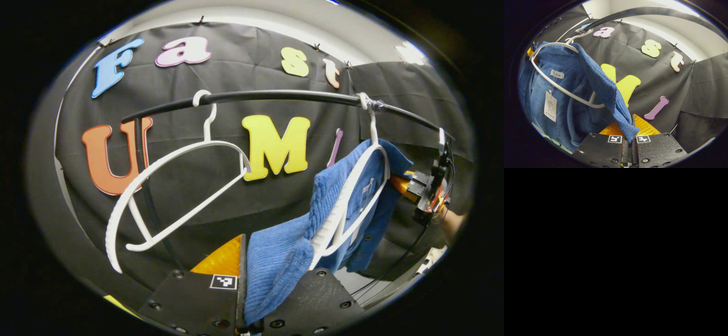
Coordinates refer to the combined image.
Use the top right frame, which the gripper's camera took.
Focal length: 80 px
Prompt: Can you tell how far point <604, 99> is from the camera?
Response: 10.6 cm

Prompt: depth from camera for point <672, 104>
Response: 55.1 cm

Prompt: Estimate depth: point <618, 37>.
Response: 62.3 cm

Prompt: i need the depth for point <654, 93>
Response: 57.1 cm

Prompt: What depth would a depth sensor at the camera report for point <622, 72>?
Response: 59.4 cm

Prompt: Point <643, 52> to point <654, 93>, how far?
Response: 44.1 cm

Prompt: what depth is point <643, 52> at
Response: 60.0 cm

Prompt: Give me the range from the camera to point <571, 105>.
Response: 15.3 cm

